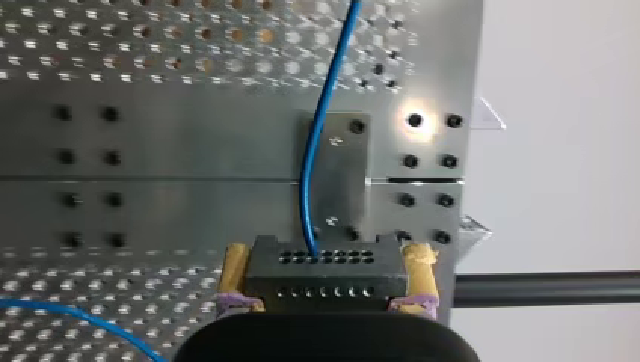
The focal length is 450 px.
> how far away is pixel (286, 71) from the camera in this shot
317 millimeters
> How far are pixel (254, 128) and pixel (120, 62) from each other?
98 millimeters
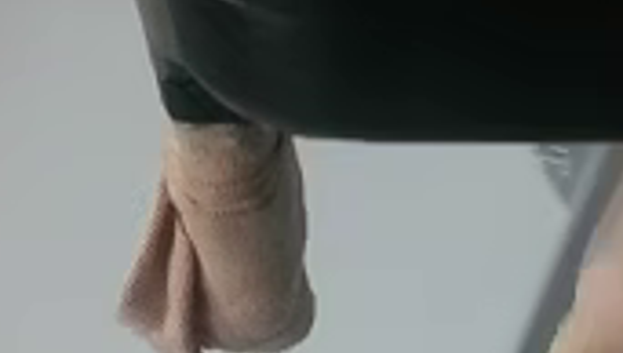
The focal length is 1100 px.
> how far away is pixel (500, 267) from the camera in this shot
415 millimeters
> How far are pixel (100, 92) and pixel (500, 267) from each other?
180 millimeters
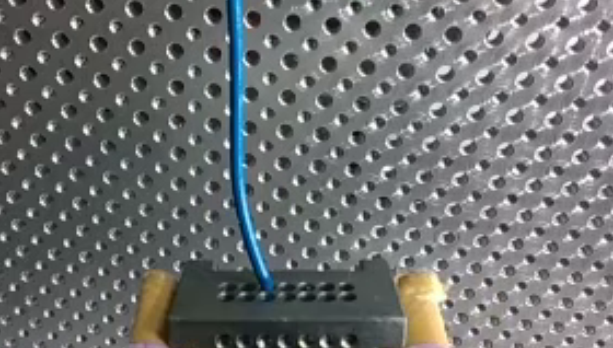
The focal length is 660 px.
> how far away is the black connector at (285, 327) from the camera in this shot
110 millimeters
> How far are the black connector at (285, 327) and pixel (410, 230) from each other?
288 millimeters
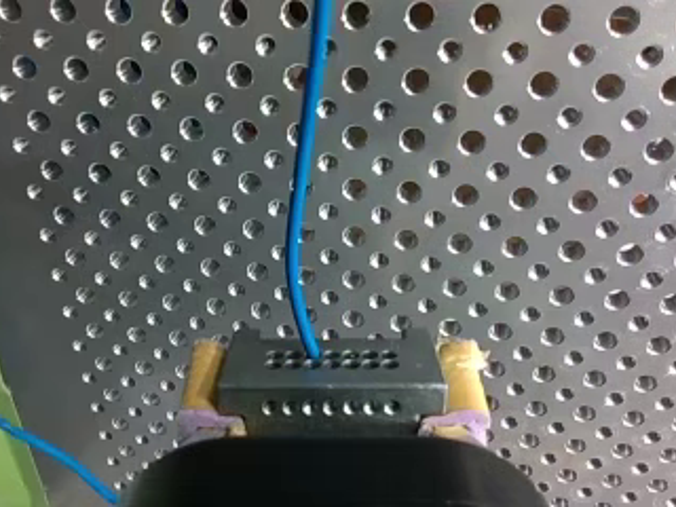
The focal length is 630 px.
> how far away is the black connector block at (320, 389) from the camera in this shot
115 millimeters
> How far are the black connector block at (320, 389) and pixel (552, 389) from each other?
184 millimeters
